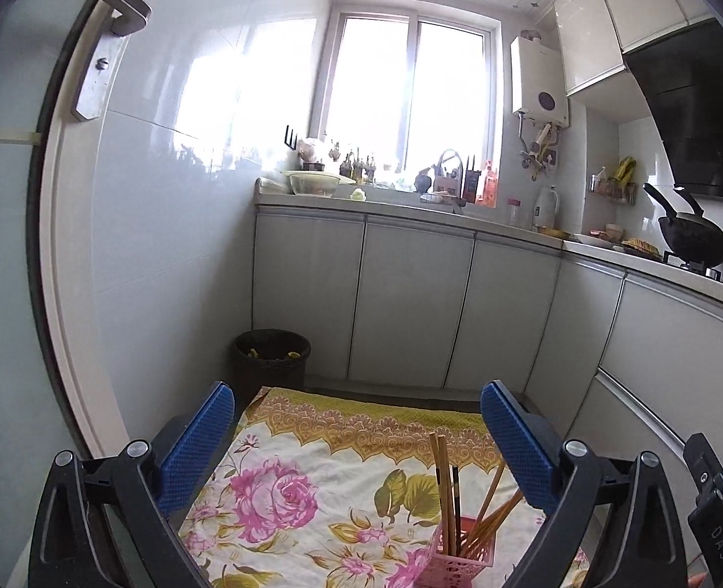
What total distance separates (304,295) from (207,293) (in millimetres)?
411

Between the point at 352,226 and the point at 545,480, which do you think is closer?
the point at 545,480

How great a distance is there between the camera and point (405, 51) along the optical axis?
1442 mm

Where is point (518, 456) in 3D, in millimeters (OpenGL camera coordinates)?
(51, -52, -79)

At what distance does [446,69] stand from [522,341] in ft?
5.31

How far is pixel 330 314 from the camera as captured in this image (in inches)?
44.66

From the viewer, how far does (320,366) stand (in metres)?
1.19

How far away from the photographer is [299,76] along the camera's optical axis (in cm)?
118.8

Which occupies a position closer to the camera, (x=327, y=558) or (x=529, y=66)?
(x=327, y=558)

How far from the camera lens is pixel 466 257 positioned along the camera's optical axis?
3.509 feet

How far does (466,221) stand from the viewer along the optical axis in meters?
1.03

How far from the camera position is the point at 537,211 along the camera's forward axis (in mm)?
1453

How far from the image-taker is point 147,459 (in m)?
0.06

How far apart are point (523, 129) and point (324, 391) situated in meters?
1.72

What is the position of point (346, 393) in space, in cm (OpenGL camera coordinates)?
(-6.0, -40.0, -119.4)

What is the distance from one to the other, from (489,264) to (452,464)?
78.2cm

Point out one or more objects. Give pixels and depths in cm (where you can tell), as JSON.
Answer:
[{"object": "black waste bin", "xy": [271, 361], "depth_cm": 85.5}, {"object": "floral cloth", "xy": [309, 497], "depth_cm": 40.1}, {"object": "pink lattice holder", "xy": [451, 564]}]

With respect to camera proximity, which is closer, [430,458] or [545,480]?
[545,480]
